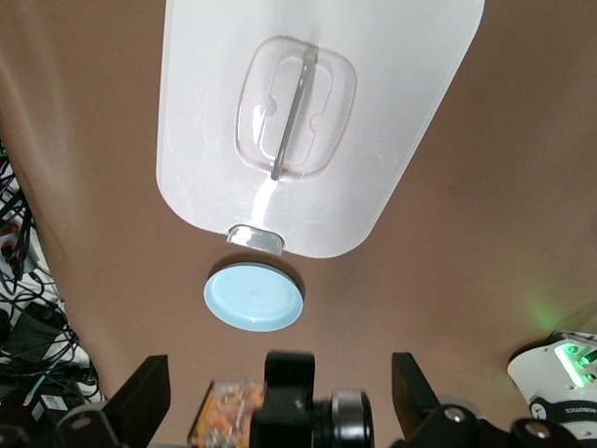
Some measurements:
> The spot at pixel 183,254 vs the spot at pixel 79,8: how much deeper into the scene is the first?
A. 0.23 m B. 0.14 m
A
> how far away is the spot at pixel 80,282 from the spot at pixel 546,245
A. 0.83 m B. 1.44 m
A
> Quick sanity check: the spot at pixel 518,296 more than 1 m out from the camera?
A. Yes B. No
B
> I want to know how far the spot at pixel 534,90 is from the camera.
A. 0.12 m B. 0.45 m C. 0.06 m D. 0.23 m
B
